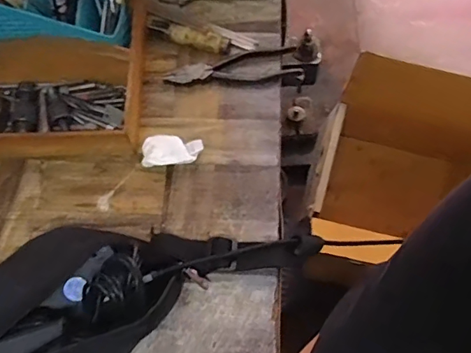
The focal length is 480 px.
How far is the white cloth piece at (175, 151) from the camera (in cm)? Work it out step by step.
Edges: (141, 150), (203, 150)
True span across the view ≈ 6.7 cm
Span in pixels = 203 - 141 = 62 px
Distance = focal length · true span / span in pixels = 480 · 6.7 / 62 = 51.9 cm
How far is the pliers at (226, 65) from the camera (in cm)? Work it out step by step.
Edges: (171, 84), (301, 65)
True span across the view ≈ 15.1 cm
Span in pixels = √((301 - 171)² + (84 - 65)²) = 131 px
Distance = focal length · true span / span in pixels = 480 · 15.1 / 131 = 55.3 cm
